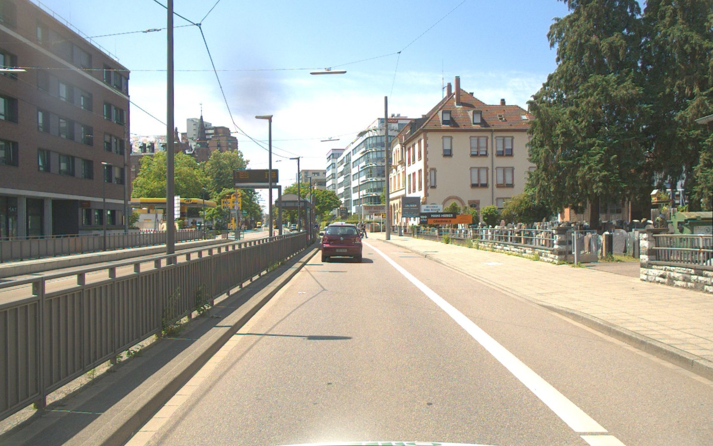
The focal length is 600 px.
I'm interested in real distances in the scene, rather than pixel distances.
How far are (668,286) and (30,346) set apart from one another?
466 inches

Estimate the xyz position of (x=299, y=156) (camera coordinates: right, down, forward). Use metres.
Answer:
(-3.26, -3.11, 31.19)

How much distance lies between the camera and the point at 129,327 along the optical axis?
6.23m

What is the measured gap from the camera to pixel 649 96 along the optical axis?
90.6 feet

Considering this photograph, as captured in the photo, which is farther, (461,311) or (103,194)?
(103,194)

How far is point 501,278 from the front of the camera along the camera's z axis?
52.5ft

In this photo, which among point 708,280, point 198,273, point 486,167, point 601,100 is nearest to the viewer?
point 198,273

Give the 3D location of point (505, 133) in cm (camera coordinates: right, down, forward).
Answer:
(1634, -928, 6820)

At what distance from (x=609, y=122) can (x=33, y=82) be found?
39.9m

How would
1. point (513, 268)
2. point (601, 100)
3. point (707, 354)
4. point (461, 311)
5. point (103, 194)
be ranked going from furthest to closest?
point (103, 194) → point (601, 100) → point (513, 268) → point (461, 311) → point (707, 354)

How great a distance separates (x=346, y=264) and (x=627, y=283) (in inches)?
414

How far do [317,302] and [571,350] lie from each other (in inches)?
204

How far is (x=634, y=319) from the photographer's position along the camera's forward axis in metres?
8.71

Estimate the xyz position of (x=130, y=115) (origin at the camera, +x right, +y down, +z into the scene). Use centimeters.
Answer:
(-2478, -1055, 6409)

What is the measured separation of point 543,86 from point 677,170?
7508 mm

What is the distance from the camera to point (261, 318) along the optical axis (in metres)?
9.08

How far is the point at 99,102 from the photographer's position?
56211mm

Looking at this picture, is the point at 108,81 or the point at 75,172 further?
the point at 108,81

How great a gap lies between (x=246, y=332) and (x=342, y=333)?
1276mm

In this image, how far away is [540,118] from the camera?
90.5 feet

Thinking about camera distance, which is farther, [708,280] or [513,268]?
[513,268]

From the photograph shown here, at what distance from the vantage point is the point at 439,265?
21734mm

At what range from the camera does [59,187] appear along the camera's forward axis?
4823 cm
